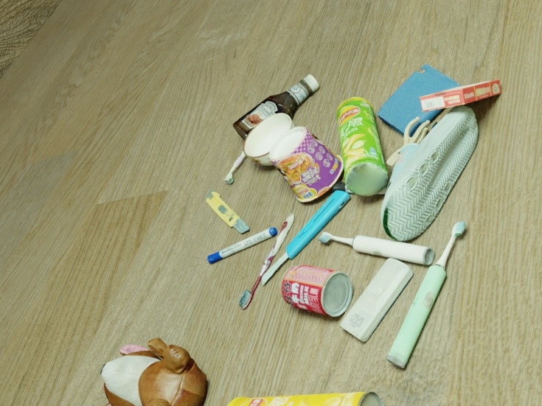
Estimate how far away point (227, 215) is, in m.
1.301
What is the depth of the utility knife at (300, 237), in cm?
113.9
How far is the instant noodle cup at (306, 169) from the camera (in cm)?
119.7
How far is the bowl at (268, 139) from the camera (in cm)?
132.9
